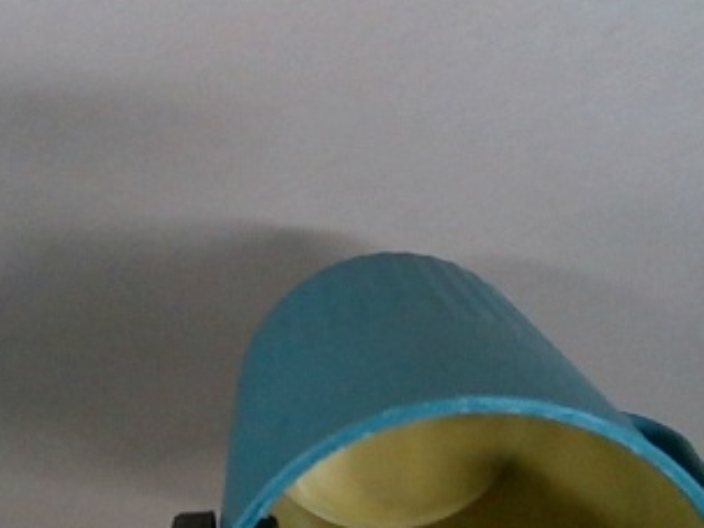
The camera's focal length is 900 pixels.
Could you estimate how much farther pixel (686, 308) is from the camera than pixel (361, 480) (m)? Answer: 0.060 meters.
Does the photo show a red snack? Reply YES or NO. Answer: NO.
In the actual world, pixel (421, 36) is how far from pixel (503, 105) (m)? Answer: 0.033 meters.
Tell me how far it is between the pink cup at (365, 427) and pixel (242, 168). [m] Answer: Not visible.
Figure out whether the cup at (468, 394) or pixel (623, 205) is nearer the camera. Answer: The cup at (468, 394).
